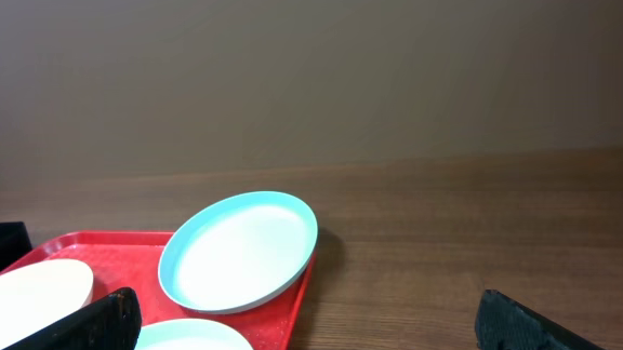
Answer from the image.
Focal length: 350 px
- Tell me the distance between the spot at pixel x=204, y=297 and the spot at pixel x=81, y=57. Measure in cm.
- 53.2 cm
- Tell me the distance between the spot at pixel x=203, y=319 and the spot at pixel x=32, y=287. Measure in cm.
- 25.7 cm
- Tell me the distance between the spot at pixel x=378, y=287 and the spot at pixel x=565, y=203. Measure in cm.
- 26.9 cm
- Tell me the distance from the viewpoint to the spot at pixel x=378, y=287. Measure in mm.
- 347 mm
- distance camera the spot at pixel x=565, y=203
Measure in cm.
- 42.8 cm
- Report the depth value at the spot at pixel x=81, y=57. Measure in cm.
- 62.9 cm
